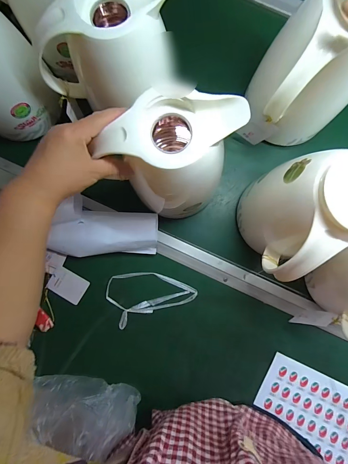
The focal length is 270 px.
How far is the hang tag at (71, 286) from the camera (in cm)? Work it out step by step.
Endpoints: (51, 275), (84, 294)
Real span ≈ 7.2 cm
Apparent span = √((84 − 51)² + (294 − 275)²) = 38 px
Distance from the camera = focal length × real span ÷ apparent span = 270 × 7.2 ÷ 38 = 51.2 cm
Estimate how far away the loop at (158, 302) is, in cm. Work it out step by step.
Endpoints: (118, 323), (197, 291)
Real span ≈ 16.3 cm
Apparent span = √((197 − 118)² + (323 − 291)²) = 85 px
Distance from the camera = focal length × real span ÷ apparent span = 270 × 16.3 ÷ 85 = 51.8 cm
